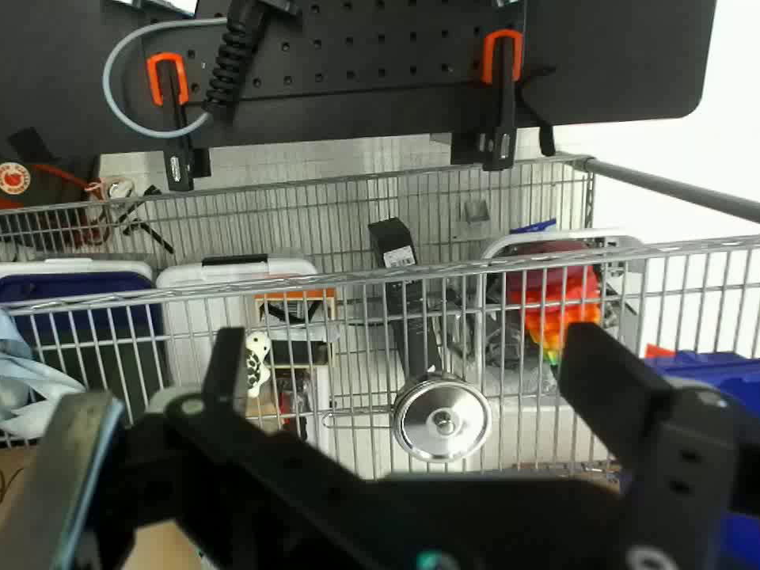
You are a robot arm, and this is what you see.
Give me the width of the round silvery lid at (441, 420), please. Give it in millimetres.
Around 101 mm across.
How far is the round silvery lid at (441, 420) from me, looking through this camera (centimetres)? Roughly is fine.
Roughly 61 cm from the viewpoint.
